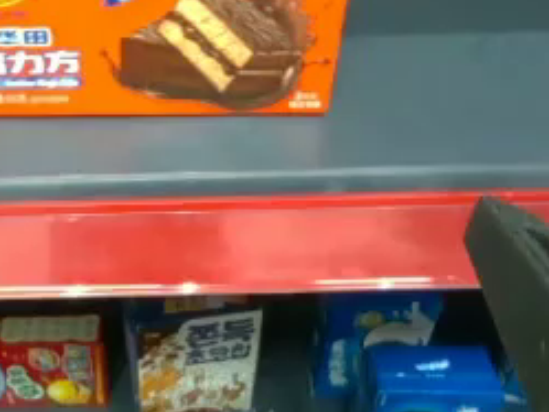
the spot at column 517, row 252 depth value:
12.1 cm
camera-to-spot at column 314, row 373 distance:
71.8 cm
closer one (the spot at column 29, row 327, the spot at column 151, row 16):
the spot at column 151, row 16
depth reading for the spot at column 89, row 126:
32.2 cm
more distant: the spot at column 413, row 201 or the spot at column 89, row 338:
the spot at column 89, row 338
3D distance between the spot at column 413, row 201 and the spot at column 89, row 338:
37.7 cm
